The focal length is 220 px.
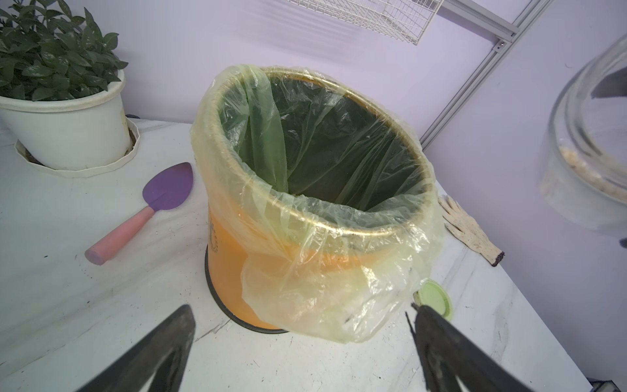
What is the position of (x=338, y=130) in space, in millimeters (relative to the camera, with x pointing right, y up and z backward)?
(43, 86, -322)

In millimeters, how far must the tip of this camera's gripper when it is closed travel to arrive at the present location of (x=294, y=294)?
46

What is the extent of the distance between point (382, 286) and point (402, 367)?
324mm

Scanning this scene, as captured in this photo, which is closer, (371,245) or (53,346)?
(371,245)

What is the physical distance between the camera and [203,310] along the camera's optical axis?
0.317 m

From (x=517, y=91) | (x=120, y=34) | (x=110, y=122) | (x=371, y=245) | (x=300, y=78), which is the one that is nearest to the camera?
(x=371, y=245)

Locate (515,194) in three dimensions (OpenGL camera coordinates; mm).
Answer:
(578, -3, -612)

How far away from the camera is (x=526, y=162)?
1.949 feet

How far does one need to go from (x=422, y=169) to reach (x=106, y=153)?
486 millimetres

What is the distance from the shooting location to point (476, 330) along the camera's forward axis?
451mm

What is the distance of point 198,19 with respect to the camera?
424mm

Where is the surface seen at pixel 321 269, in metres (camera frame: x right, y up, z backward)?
(0.008, -0.046, -0.142)

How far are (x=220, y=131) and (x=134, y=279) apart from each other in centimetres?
28.2

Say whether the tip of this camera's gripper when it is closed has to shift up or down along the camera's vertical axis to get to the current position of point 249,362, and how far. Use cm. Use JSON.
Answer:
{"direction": "down", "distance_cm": 16.5}

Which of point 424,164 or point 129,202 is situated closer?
point 424,164

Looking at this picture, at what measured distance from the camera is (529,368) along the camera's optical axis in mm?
438

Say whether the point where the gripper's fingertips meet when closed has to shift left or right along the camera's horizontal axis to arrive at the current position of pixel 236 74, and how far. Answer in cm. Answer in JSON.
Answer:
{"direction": "left", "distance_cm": 7.1}

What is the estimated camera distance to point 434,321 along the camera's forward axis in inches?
3.39

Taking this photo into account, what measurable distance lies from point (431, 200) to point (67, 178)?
538 millimetres

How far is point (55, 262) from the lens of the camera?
295 millimetres

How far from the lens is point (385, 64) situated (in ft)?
1.974

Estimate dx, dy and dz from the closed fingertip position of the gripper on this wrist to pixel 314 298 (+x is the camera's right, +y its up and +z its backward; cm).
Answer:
(0.4, -1.1, -4.2)

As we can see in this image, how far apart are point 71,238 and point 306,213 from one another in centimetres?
38.7

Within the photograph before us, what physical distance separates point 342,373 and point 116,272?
1.163 ft

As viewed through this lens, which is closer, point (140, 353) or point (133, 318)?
point (140, 353)

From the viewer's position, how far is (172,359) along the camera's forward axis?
0.257 feet

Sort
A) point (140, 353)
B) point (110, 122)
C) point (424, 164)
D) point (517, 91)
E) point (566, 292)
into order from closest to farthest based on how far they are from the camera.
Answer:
point (140, 353) → point (424, 164) → point (110, 122) → point (566, 292) → point (517, 91)
